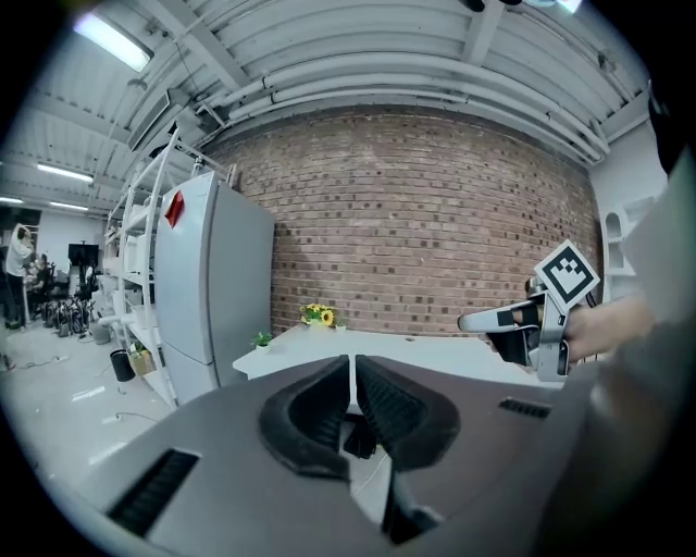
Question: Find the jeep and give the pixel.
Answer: not in the image

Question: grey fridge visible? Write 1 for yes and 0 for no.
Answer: 1

